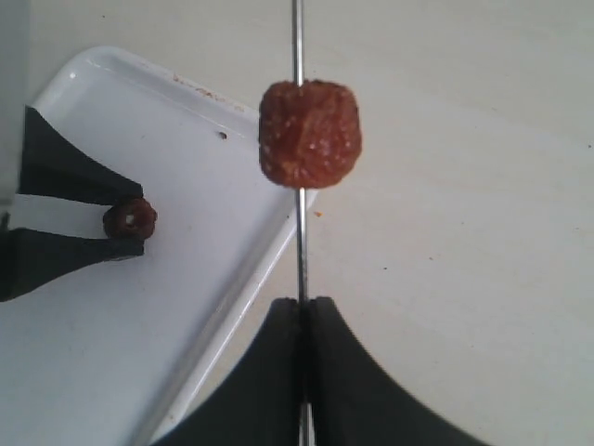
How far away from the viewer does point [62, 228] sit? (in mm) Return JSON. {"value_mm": 261}
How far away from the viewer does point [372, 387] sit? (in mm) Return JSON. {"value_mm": 76}
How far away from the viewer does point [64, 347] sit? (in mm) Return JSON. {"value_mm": 235}
